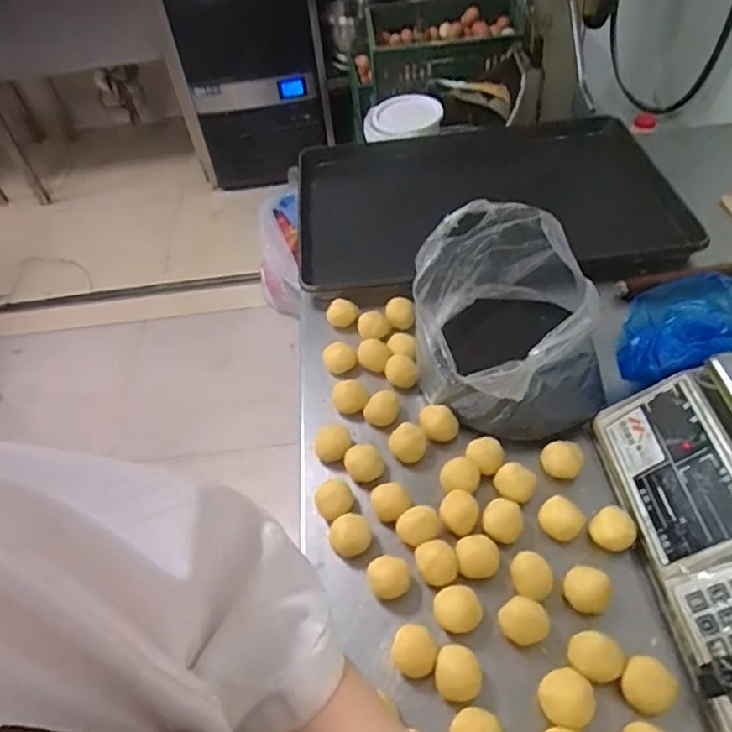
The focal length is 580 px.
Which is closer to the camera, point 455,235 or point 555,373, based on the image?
point 555,373

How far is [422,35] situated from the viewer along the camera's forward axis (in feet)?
5.522

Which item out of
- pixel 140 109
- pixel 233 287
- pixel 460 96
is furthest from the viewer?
pixel 140 109

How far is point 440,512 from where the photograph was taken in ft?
2.036

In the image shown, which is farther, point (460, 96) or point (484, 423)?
point (460, 96)

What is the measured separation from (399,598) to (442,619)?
0.156 feet

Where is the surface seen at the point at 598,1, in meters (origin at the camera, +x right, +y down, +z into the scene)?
(0.487, -0.766, 1.228)

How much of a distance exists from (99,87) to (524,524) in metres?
2.113

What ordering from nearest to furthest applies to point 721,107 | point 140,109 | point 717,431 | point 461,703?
point 461,703 < point 717,431 < point 721,107 < point 140,109

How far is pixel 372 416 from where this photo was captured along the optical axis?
0.721m

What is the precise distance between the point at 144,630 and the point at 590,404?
573 millimetres

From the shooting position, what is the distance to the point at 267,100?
2.249 m

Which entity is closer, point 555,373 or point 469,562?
point 469,562

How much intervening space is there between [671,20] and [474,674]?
1.458 meters

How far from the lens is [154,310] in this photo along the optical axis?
2.055 metres

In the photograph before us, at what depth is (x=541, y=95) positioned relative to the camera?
137.9 centimetres

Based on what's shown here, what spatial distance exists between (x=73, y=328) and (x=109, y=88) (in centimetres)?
83.9

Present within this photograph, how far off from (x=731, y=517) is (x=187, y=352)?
1.713 metres

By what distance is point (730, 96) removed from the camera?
118.9 centimetres

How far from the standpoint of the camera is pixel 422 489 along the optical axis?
2.188 ft

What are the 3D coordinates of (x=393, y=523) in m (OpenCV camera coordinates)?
(0.029, 0.169, 0.627)

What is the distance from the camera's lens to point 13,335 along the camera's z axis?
1951mm

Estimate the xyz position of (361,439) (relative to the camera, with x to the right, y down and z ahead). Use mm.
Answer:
(-6, 88, 701)
